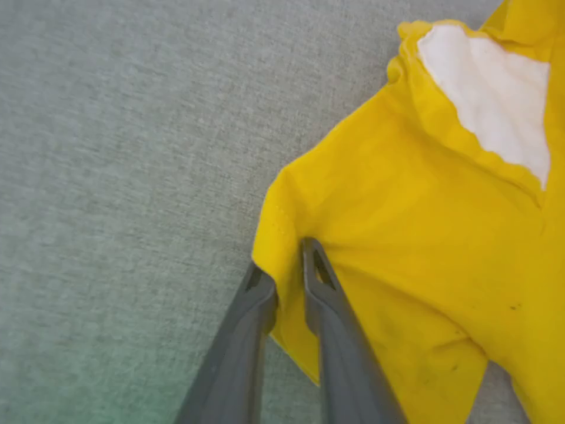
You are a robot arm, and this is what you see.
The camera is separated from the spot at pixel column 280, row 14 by 113 mm.
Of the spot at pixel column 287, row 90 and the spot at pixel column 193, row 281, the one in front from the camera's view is the spot at pixel column 193, row 281.
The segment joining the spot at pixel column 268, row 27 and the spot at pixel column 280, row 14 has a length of 9 mm.
